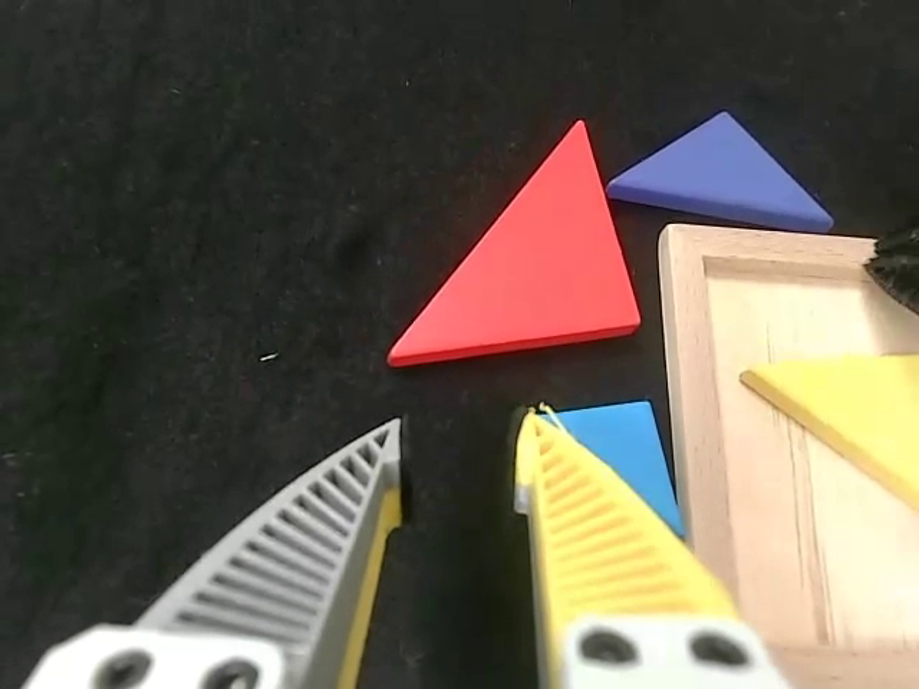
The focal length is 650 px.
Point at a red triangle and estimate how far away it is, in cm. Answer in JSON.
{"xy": [543, 280], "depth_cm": 17.1}
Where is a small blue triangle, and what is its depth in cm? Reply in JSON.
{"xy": [715, 172], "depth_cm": 19.2}
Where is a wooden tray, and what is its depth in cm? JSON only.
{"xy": [812, 546], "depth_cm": 15.8}
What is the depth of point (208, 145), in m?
0.192
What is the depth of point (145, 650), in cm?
7.1
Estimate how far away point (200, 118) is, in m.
0.195
